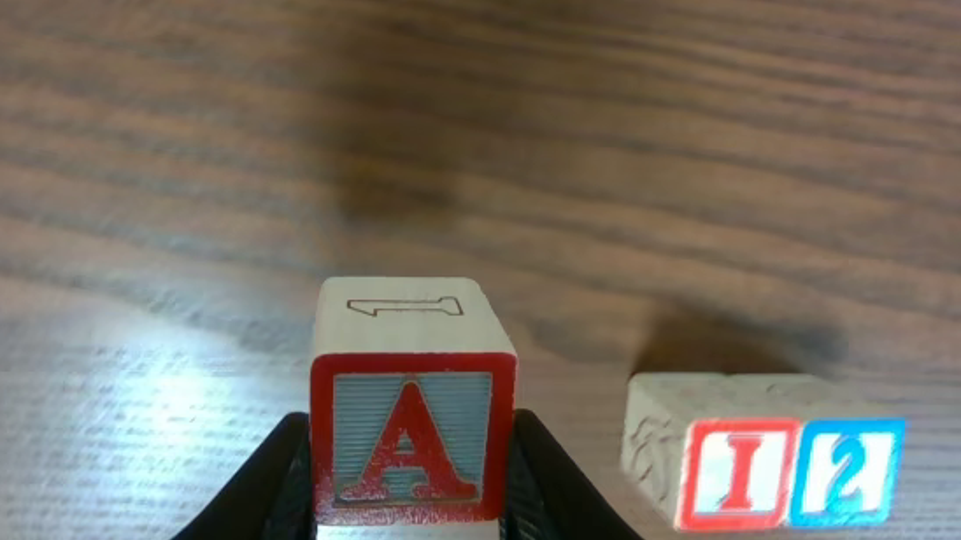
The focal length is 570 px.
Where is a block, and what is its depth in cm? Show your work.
Position in the image: (412, 369)
Edges: (311, 400), (512, 400)
Apparent size = 512 − 311 = 201 px
Real size ≈ 3.0 cm
Depth = focal length × real size ÷ apparent size = 570 × 3.0 ÷ 201 = 8.5 cm
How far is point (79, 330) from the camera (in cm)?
14.8
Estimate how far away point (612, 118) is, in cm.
15.5
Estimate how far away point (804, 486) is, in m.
0.144
